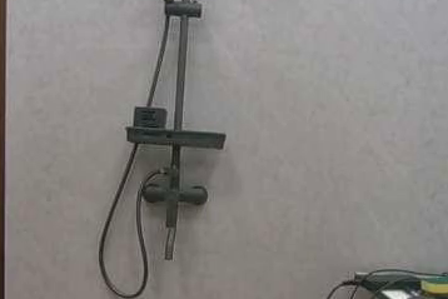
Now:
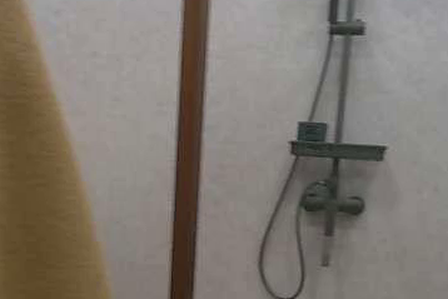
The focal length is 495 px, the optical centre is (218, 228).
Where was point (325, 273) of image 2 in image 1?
[169, 266]
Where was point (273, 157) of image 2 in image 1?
[110, 144]
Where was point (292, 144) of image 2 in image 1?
[128, 131]
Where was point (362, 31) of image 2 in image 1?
[199, 14]
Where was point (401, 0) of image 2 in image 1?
out of view
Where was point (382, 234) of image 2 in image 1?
[225, 224]
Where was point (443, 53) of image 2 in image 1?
[278, 41]
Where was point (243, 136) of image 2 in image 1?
[76, 122]
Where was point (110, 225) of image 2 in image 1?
out of view
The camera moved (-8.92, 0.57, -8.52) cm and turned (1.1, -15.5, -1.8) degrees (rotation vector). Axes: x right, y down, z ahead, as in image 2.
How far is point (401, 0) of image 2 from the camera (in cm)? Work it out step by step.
Match in image 1: out of view, so can't triangulate
Depth ≈ 148.6 cm
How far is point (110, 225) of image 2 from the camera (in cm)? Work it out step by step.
Match in image 1: out of view, so can't triangulate
Depth ≈ 180.2 cm
